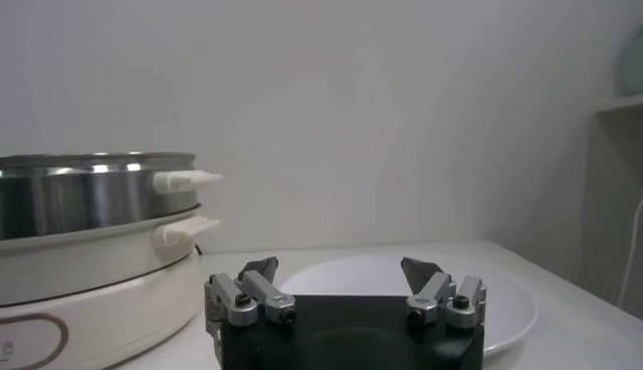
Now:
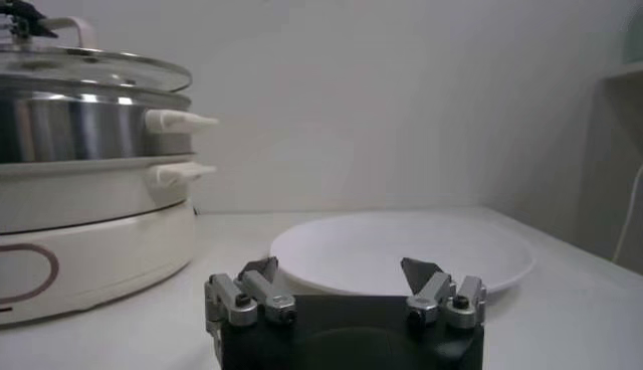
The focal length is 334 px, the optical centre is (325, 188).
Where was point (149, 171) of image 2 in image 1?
[156, 232]
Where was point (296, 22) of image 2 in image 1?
[297, 65]
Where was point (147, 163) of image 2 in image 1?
[154, 223]
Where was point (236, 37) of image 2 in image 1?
[239, 81]
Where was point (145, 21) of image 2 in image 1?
[151, 68]
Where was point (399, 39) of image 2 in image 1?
[396, 79]
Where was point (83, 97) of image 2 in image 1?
[94, 168]
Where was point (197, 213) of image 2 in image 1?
[201, 253]
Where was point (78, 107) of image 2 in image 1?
[90, 178]
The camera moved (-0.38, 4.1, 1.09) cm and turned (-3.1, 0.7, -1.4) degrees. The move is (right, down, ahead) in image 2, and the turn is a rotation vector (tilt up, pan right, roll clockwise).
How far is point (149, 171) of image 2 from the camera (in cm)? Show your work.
Match in image 1: (156, 232)
Lens distortion: small
With the camera's turn undone = (156, 232) rotated by (3.1, -0.7, 1.4) degrees = (151, 210)
Parallax in y = 210 − 171 = 39 px
Pixels from centre = 210 − 188 = 22 px
Depth = (focal length × move down − pixels from centre × move ahead) / parallax = (334 × 4.1 − 22 × 1.09) / 39 = (1369.4 − 23.98) / 39 = 1345.42 / 39 = 34.5 cm
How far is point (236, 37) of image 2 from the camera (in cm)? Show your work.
Match in image 1: (239, 81)
Lens distortion: small
With the camera's turn undone = (239, 81) rotated by (3.1, -0.7, 1.4) degrees = (236, 58)
Parallax in y = 58 − 37 = 21 px
Pixels from centre = 58 − 188 = -130 px
Depth = (focal length × move down − pixels from centre × move ahead) / parallax = (334 × 4.1 − (-130) × 1.09) / 21 = (1369.4 − (-141.7)) / 21 = 1511.1 / 21 = 72.0 cm
